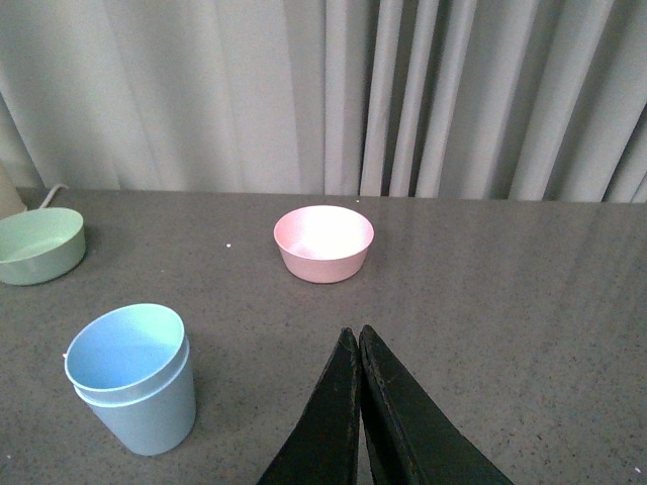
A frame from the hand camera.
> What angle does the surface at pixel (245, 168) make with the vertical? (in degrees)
5
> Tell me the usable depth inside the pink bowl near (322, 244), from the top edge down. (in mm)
44
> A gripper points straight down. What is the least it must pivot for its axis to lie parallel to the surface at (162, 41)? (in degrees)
5
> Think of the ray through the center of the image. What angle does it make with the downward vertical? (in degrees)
57
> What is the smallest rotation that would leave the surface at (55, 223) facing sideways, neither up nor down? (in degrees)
23
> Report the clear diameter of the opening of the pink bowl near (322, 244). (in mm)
114
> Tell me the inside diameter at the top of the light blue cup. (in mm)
71
